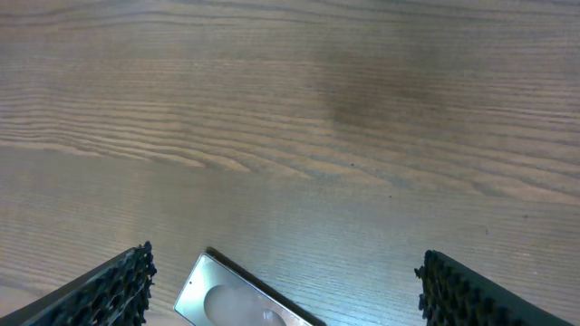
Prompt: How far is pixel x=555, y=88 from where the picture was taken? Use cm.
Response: 29.5 cm.

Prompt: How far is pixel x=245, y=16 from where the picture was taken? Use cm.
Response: 38.3 cm.

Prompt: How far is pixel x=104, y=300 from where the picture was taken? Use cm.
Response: 7.1 cm.

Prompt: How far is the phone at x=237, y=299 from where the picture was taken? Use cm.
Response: 32.6 cm.

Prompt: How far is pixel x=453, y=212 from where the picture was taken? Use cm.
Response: 29.8 cm.

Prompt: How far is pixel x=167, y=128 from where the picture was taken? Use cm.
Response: 38.3 cm.

